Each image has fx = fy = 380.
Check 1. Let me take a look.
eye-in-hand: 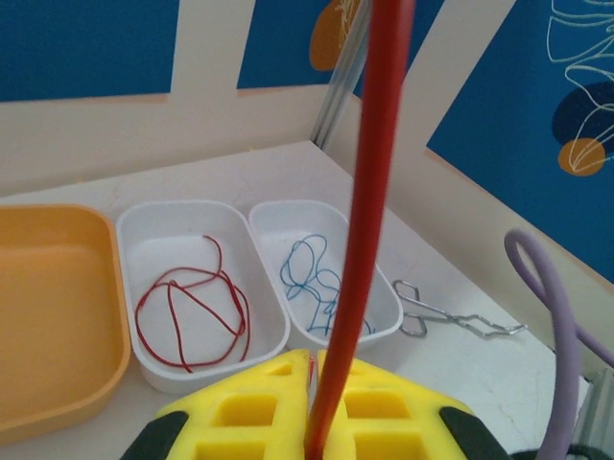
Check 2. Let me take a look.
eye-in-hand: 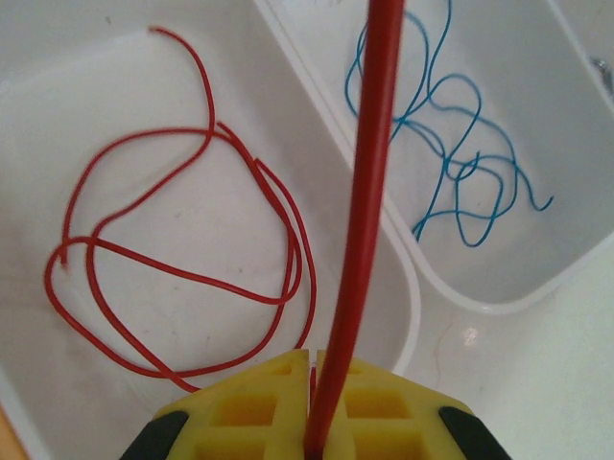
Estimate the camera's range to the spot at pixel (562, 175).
25.4 cm
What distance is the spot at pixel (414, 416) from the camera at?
6.2 cm
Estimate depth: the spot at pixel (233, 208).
22.0 cm
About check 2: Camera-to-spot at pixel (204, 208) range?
21.6 cm
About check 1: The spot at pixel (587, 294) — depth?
63.7 cm
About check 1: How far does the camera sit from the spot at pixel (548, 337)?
69.8 cm
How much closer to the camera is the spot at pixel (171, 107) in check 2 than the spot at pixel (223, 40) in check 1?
35.5 cm
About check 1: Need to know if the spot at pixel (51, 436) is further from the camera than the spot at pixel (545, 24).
No
